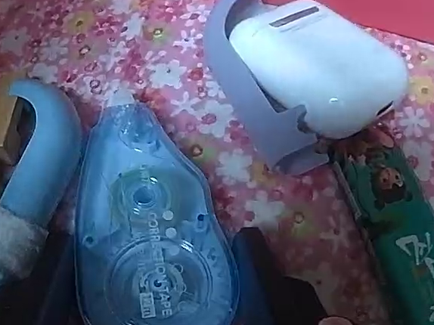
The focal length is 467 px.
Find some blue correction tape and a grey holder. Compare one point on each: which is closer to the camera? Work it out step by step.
Blue correction tape: pixel (154, 257), depth ~ 11.2 cm
Grey holder: pixel (241, 82), depth ~ 14.0 cm
Compare the depths: 11.2 < 14.0
Answer: blue correction tape
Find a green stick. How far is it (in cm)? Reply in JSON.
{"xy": [407, 235], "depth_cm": 11.0}
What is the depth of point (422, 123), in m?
0.139
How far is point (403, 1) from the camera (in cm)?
14.7
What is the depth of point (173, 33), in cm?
17.4
